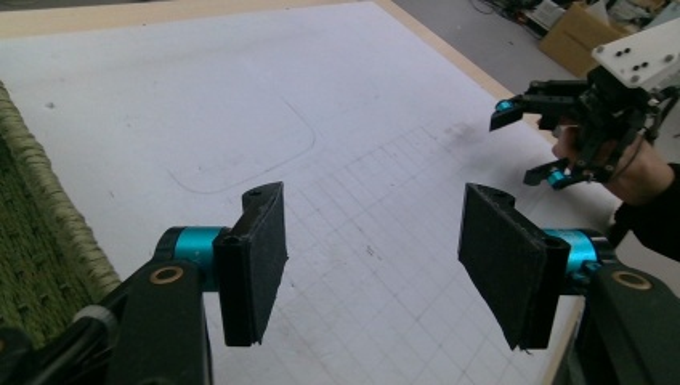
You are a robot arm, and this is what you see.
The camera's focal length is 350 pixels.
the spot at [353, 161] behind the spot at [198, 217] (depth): 9.3cm.
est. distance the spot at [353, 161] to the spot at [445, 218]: 10.8cm.
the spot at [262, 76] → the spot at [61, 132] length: 19.4cm.
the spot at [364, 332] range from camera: 24.8cm.
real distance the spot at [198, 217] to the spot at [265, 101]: 15.5cm.
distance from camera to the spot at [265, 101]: 36.1cm.
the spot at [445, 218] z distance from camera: 34.7cm.
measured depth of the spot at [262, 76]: 38.5cm.
